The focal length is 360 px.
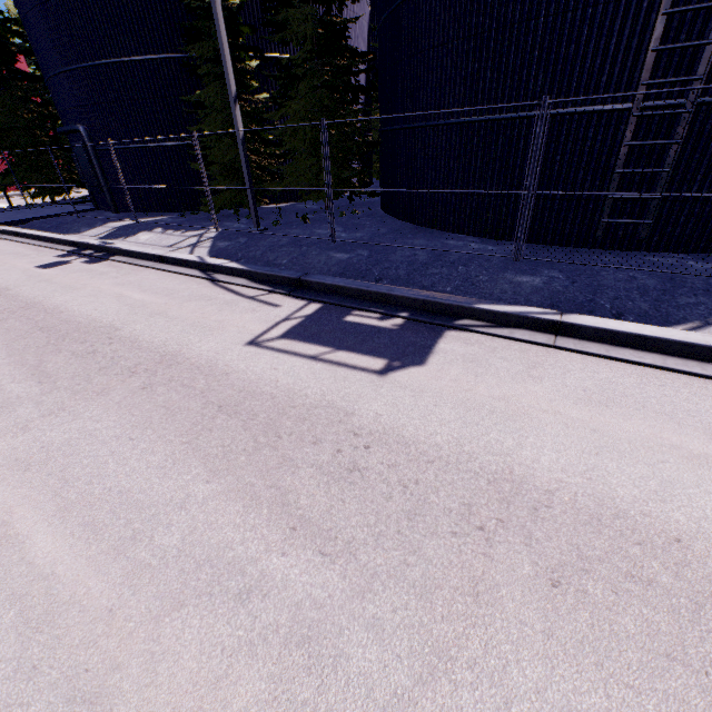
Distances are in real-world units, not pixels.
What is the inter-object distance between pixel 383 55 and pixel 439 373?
1303 centimetres

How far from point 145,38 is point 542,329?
63.5 feet

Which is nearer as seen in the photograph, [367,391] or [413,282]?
[367,391]

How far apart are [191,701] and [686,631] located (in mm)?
3032

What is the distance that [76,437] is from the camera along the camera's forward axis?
13.3 ft

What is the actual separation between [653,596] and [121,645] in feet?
11.6

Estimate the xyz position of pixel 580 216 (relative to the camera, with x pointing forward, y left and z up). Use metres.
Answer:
(8.76, -5.51, 3.43)

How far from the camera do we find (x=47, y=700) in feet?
6.87

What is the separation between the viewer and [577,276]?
736cm

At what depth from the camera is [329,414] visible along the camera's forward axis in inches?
164

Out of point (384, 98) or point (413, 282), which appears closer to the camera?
point (413, 282)

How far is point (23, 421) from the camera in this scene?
4.36 m

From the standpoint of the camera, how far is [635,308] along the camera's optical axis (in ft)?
20.5

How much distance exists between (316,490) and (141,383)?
3.22 meters

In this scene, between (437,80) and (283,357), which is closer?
(283,357)

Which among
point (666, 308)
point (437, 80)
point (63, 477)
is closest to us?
point (63, 477)

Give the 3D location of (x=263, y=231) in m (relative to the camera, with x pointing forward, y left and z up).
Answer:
(12.80, 3.34, 4.46)

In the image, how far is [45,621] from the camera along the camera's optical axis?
245 centimetres

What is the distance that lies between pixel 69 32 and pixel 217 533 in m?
22.2

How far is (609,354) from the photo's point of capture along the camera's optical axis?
4848mm

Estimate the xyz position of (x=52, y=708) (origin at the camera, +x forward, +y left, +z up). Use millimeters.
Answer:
(2062, 1756, -2040)

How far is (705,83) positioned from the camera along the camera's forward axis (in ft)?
22.5

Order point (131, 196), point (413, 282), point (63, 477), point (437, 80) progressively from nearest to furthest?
1. point (63, 477)
2. point (413, 282)
3. point (437, 80)
4. point (131, 196)
